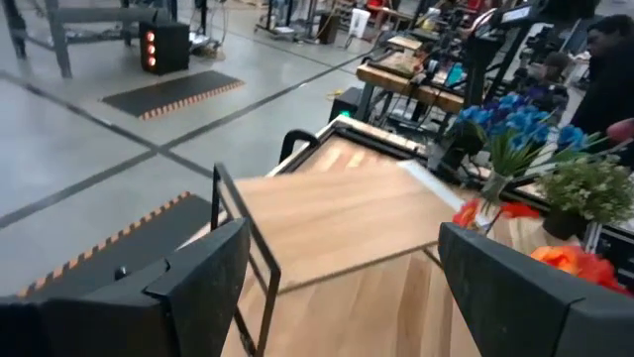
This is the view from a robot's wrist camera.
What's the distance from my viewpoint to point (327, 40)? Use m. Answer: 5.630 m
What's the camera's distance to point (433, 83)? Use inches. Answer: 79.1 in
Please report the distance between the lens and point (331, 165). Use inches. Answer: 34.5 in
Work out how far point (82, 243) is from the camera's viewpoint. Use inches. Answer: 60.5 in
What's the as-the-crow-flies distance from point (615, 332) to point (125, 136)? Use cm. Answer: 277.2 cm
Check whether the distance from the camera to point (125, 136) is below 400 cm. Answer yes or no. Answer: Yes
